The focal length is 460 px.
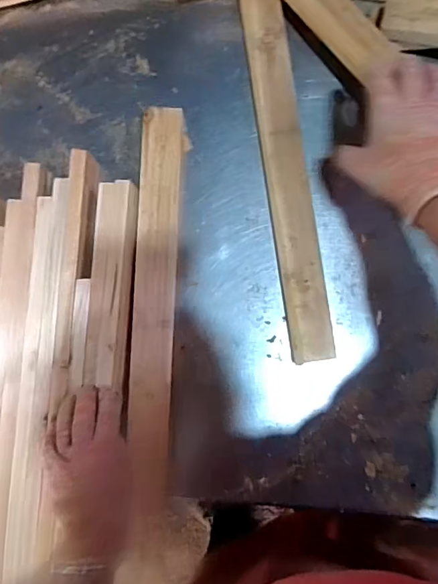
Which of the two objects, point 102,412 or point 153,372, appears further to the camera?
point 153,372

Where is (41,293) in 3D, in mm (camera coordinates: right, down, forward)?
(-209, 1, 541)

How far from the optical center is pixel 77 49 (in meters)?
0.619

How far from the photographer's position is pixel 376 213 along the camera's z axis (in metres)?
0.568

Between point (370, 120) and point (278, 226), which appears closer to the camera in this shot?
point (370, 120)

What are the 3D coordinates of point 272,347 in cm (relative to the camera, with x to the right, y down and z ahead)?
(6.8, 6.9, 57.5)

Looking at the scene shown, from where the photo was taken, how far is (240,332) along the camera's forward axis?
58.2cm

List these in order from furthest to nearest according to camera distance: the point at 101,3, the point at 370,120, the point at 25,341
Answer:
the point at 101,3
the point at 25,341
the point at 370,120

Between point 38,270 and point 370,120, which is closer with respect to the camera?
point 370,120

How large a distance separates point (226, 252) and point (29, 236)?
0.783 feet

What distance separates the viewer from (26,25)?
0.624 meters

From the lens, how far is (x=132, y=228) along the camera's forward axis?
21.89 inches

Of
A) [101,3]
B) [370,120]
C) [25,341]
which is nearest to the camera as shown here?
[370,120]

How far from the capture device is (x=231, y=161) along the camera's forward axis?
59.9 cm

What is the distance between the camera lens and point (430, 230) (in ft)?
1.359

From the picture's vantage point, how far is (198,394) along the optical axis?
0.582 m

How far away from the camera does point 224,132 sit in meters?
0.603

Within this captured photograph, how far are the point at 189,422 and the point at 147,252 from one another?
22.0cm

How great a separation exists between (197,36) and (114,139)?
0.178 meters

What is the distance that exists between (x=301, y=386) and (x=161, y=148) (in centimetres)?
34.5

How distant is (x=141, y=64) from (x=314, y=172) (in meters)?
0.273

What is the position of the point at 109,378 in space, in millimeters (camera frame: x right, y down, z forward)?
(-124, 99, 521)

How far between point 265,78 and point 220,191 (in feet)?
0.502
